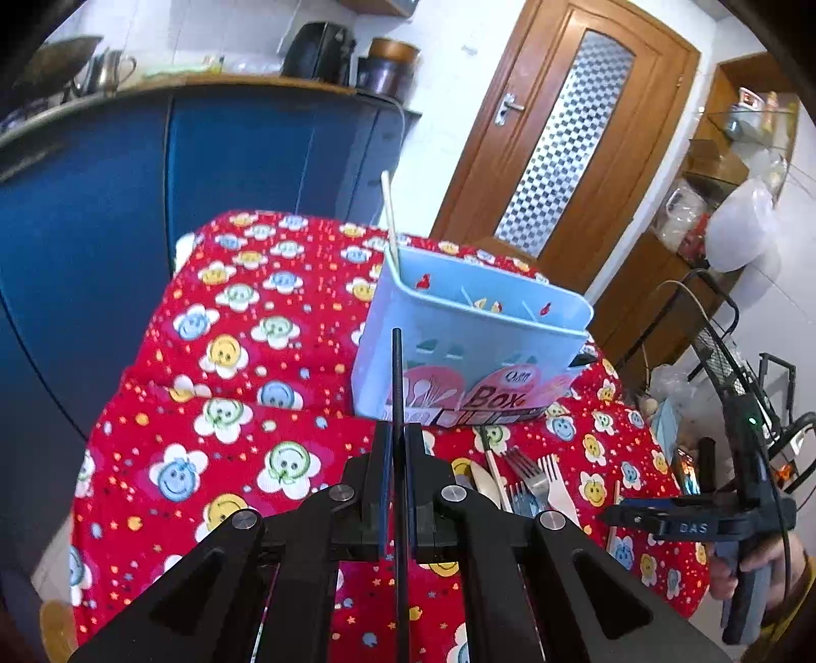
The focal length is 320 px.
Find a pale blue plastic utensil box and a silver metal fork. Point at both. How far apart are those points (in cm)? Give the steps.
Pale blue plastic utensil box: pixel (474, 366), depth ≈ 19.7 cm
Silver metal fork: pixel (536, 480), depth ≈ 21.4 cm
Offset in the image plane ≈ 10.8 cm
Depth offset = 21.4 − 19.7 = 1.7 cm
Distance = √(offset in the image plane² + depth offset²) = √(10.8² + 1.7²) = 10.9 cm
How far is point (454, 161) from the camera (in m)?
1.319
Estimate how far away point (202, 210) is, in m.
0.541
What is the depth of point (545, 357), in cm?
20.6
